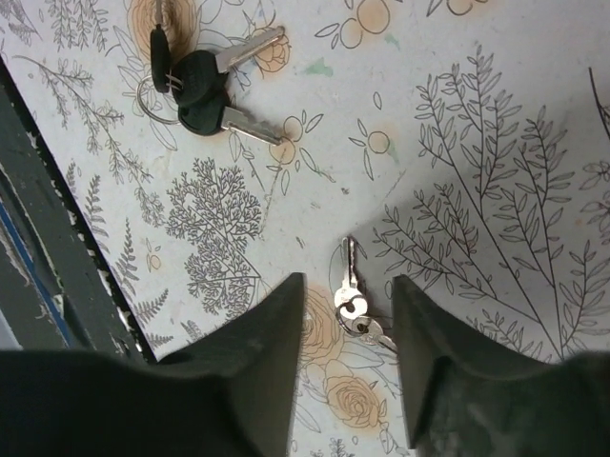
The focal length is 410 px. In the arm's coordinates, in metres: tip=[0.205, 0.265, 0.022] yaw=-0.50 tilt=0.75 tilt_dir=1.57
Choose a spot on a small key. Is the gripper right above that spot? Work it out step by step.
Small key: at (348, 294)
Spot straight below the gripper: (367, 269)
Gap right in the picture ~ -0.008 m
Gap up in the picture ~ -0.011 m
Picture right, in the arm's axes = (cos(yaw), sin(yaw)) = (cos(-0.50), sin(-0.50)) = (0.878, -0.479)
Picture up, in the arm's axes = (-sin(yaw), cos(yaw)) = (0.479, 0.878)
Move = gap right * picture right + gap up * picture up = -0.008 * (0.878, -0.479) + (-0.011) * (0.479, 0.878) = (-0.012, -0.006) m
Goal = tip + move = (0.205, 0.265) + (-0.012, -0.006) = (0.193, 0.259) m
Length of the move = sqrt((-0.012)**2 + (-0.006)**2) = 0.013 m
Lined up (within 0.02 m)? 0.013 < 0.02, so yes
